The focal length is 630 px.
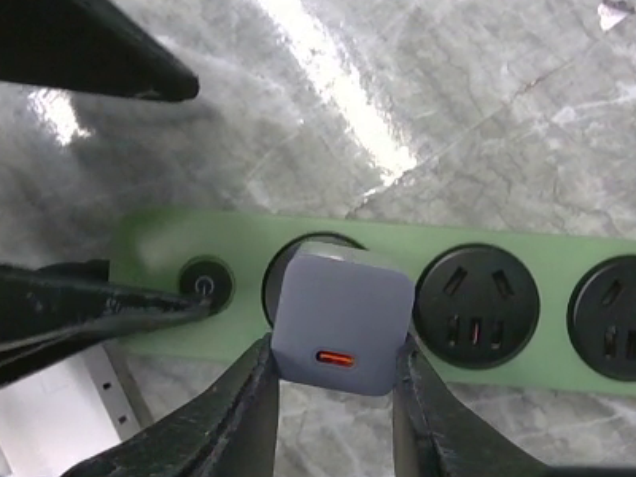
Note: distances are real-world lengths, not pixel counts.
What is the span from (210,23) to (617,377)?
0.174 metres

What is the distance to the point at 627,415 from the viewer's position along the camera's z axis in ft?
0.656

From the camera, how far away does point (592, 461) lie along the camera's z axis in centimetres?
20.1

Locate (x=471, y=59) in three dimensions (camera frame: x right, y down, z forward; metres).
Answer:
(0.051, -0.060, 0.210)

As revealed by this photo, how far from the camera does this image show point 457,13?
21.1 centimetres

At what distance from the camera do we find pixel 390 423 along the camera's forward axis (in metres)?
0.091

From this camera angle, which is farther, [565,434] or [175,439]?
[565,434]

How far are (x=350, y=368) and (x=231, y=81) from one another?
0.131 meters

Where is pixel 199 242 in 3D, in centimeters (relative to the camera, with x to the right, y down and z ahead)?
(-3.5, 0.1, 19.0)

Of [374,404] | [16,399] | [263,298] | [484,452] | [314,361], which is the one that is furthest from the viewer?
[16,399]

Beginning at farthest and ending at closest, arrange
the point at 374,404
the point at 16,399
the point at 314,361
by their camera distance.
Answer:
the point at 16,399
the point at 314,361
the point at 374,404

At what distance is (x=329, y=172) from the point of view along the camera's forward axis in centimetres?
21.5

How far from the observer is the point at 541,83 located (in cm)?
20.7

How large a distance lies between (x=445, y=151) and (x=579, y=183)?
0.150ft

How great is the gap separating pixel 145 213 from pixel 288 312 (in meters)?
0.070

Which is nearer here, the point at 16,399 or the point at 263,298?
the point at 263,298

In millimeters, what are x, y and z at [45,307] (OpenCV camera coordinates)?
(-56, 14, 131)

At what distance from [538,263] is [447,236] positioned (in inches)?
1.08

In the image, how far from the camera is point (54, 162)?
227 mm

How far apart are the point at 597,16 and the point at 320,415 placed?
170 millimetres

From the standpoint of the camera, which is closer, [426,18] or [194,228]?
[194,228]

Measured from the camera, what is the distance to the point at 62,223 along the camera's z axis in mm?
226

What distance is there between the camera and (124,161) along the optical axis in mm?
224
